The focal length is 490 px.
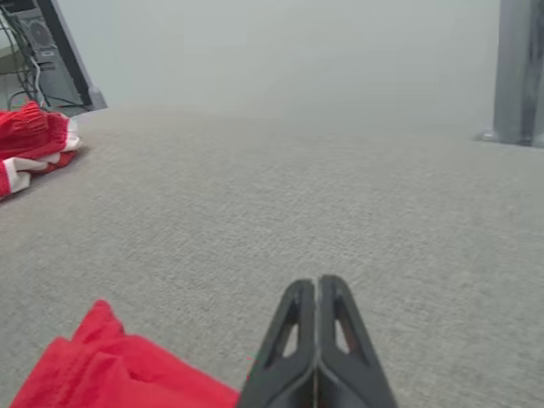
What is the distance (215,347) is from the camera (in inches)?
9.09

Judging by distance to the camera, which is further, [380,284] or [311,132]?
[311,132]

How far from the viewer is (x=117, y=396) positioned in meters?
0.17

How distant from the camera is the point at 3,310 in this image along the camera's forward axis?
0.978 ft

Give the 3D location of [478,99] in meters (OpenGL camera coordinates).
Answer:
(0.272, 0.138, -0.636)

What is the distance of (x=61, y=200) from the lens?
0.41 meters

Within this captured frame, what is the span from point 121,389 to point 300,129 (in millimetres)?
335

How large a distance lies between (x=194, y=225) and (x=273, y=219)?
54mm

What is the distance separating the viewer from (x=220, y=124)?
1.707 ft

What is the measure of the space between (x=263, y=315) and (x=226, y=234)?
0.08 metres

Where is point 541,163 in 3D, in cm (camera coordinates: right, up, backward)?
(19.0, 2.9, -33.3)

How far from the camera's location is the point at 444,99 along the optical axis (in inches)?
26.22

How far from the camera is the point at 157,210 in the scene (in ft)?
1.17

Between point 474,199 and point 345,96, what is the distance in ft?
1.63

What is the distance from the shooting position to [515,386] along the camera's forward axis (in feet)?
0.58

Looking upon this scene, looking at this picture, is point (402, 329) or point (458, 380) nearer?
point (458, 380)

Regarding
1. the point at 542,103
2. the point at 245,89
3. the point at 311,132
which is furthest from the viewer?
the point at 245,89

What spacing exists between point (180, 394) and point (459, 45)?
586 millimetres

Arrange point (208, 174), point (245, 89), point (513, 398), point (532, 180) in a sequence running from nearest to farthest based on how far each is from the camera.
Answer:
point (513, 398) < point (532, 180) < point (208, 174) < point (245, 89)

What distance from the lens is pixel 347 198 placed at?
0.32 metres

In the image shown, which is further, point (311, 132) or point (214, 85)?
point (214, 85)

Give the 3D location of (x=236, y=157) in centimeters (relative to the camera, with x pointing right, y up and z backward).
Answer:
(-3.0, 3.8, -41.8)

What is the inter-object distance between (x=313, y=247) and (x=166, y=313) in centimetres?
8.9
